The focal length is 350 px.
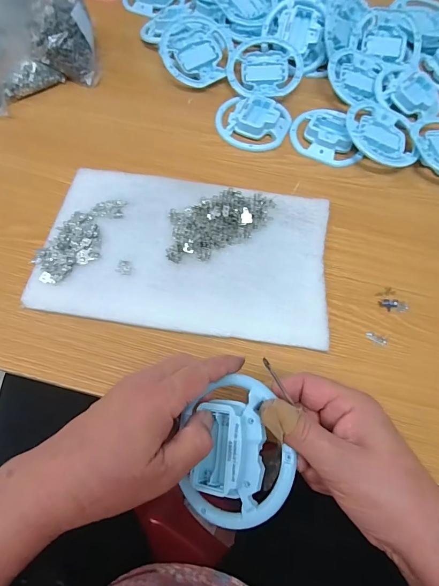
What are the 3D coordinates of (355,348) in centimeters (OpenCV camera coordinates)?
(13.9, 5.7, 35.7)

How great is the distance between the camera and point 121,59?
1.762 ft

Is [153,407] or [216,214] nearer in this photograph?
[153,407]

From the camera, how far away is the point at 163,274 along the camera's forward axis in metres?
0.37

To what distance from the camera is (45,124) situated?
1.568ft

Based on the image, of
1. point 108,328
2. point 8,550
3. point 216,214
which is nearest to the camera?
point 8,550

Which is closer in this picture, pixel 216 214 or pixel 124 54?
pixel 216 214

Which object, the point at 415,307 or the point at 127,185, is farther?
the point at 127,185

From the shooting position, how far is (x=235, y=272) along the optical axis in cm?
37.6

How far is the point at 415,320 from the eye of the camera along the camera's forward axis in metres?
0.37

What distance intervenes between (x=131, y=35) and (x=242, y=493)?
2.163 ft

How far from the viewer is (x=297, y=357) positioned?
0.35 meters

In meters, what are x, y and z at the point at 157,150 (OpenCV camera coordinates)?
(-0.081, -0.186, 0.456)

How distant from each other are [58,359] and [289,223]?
0.28 m

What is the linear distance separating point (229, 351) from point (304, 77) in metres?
0.45

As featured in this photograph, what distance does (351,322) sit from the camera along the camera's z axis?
366 mm

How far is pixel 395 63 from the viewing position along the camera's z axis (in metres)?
0.54

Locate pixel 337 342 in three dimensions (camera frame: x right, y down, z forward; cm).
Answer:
(12.1, 5.1, 35.7)

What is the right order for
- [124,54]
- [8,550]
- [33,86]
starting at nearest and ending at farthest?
[8,550]
[33,86]
[124,54]

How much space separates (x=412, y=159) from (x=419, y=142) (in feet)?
0.09

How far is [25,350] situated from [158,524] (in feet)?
1.07

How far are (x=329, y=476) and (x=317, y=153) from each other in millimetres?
392

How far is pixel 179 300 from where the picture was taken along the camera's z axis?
0.36m
